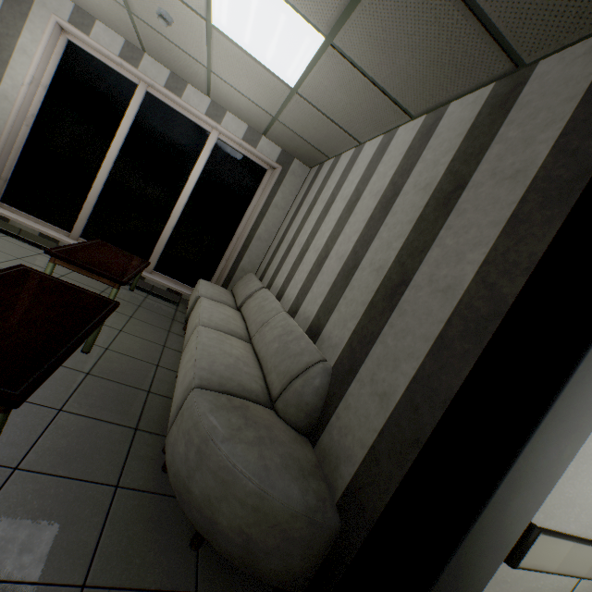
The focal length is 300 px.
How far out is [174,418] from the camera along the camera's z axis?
6.61ft

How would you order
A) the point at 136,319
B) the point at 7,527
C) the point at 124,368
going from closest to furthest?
the point at 7,527 < the point at 124,368 < the point at 136,319

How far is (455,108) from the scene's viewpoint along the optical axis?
223 cm

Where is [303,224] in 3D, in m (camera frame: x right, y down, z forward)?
(0.11, -1.05, 4.32)

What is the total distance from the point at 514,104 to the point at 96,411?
3370mm

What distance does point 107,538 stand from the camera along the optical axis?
146 centimetres

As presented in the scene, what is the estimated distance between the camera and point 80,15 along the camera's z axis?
4.11m

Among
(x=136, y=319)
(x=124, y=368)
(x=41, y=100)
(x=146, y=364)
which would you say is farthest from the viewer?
(x=41, y=100)

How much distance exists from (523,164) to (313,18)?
1.89 m

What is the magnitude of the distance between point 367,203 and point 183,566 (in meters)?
2.89

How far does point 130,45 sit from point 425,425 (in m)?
6.01

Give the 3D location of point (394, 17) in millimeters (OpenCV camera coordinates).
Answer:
(625, -1769, 1878)

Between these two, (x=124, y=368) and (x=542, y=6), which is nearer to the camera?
(x=542, y=6)

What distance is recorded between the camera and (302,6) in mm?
2160

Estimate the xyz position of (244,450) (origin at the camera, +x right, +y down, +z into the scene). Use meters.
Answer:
(-0.28, 0.83, 1.59)

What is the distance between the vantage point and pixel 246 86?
3744 millimetres

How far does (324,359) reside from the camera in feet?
7.32

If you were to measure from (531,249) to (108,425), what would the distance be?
2704mm

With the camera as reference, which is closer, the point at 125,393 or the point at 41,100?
the point at 125,393

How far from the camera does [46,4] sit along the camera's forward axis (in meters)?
3.99

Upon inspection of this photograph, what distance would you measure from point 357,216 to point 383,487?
2.25 metres

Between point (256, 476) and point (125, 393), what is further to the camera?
point (125, 393)

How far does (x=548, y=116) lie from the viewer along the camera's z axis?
1.48m
